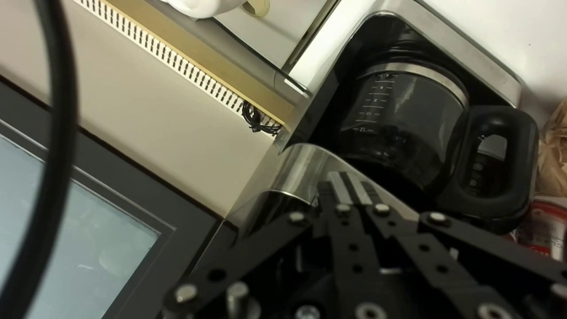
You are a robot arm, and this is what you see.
Q: Is it the point at 276,201 or the point at 399,307 that's closer to the camera? Tell me briefly.
A: Looks like the point at 399,307.
Q: Which is farther away in this picture, the point at 232,258 or the point at 386,214? Tell me briefly.
A: I'd go with the point at 386,214.
Q: How far back from the lens is the point at 551,260? A rough figure will do. Tell me briefly.
A: 10 centimeters, roughly.
Q: Verify: the point at 521,191 has smaller depth from the camera than the point at 248,245. Reply YES or NO.
A: NO.
